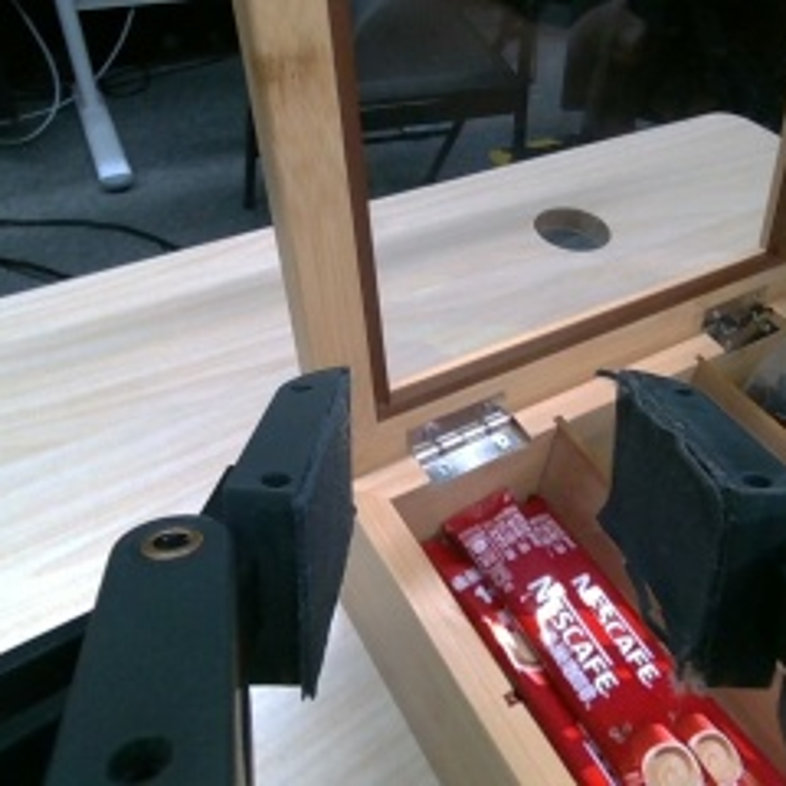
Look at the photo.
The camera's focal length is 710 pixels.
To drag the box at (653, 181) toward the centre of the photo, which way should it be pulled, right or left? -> Left.
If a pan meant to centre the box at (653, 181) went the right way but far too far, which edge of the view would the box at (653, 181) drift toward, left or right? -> Left.
